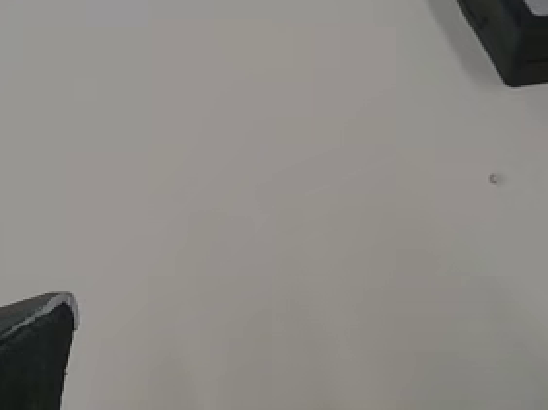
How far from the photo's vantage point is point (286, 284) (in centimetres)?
17.7

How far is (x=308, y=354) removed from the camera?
6.51 inches

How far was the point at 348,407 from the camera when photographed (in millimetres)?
157

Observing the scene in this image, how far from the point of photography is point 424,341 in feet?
0.546

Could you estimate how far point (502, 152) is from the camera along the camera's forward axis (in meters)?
0.205

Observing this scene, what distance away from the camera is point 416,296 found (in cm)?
17.4

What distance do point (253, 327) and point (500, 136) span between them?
8.9 centimetres

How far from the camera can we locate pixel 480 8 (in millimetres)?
232

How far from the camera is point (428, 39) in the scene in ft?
0.771

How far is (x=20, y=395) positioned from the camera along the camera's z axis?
7.9 centimetres

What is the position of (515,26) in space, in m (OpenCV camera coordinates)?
(0.066, -0.049, 0.212)

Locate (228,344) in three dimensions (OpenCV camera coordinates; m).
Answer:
(-0.010, 0.031, 0.167)

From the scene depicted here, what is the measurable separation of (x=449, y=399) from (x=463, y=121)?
85 millimetres

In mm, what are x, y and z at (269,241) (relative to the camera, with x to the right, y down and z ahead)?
(-1, 9, 185)
